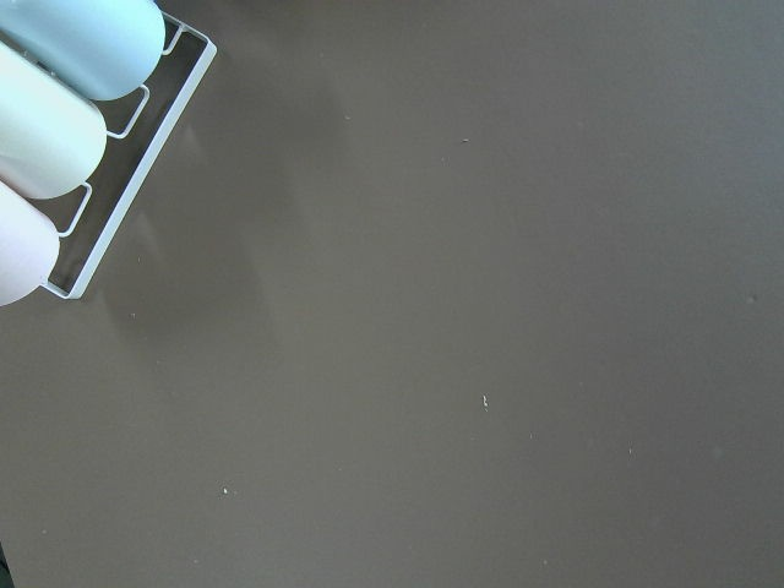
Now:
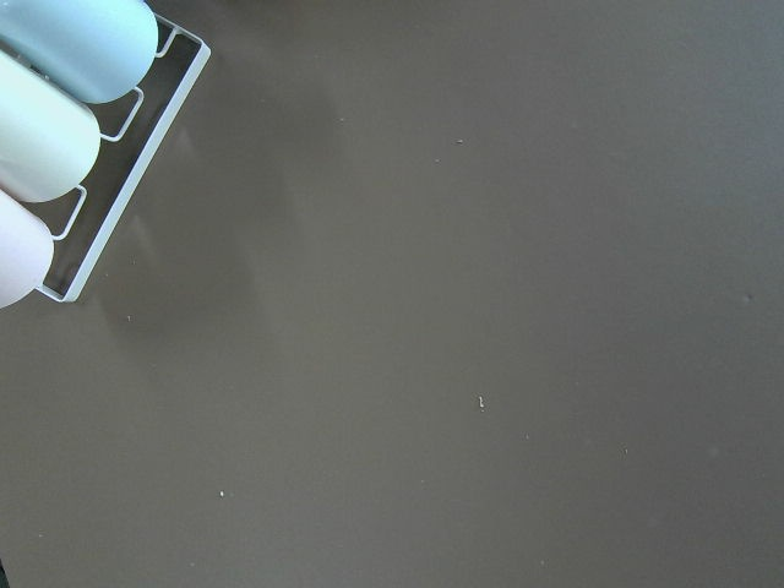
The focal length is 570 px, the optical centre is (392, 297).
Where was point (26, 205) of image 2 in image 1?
[32, 201]
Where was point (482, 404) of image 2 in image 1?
[485, 404]
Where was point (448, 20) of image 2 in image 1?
[455, 19]
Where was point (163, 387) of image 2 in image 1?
[167, 385]
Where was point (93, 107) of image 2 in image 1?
[100, 104]
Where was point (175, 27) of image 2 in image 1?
[182, 25]
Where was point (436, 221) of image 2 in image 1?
[441, 220]
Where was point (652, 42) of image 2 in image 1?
[658, 42]
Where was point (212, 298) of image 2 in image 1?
[217, 296]
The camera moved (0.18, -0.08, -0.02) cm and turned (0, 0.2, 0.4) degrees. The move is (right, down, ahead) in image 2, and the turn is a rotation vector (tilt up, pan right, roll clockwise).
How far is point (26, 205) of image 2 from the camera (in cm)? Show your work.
Same point in image 1: (32, 201)
Lens distortion: small
With the camera's turn undone = (32, 201) rotated by (0, -0.2, -0.4) degrees = (29, 203)
Disparity in x = 29 - 26 = 3 px, too small to triangulate
Depth: about 44.5 cm
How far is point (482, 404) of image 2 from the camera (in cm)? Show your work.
Same point in image 1: (485, 404)
Lens distortion: small
With the camera's turn undone = (485, 404) rotated by (0, -0.2, -0.4) degrees = (484, 403)
Disparity in x = 484 - 482 = 2 px, too small to triangulate
Depth: about 41.8 cm
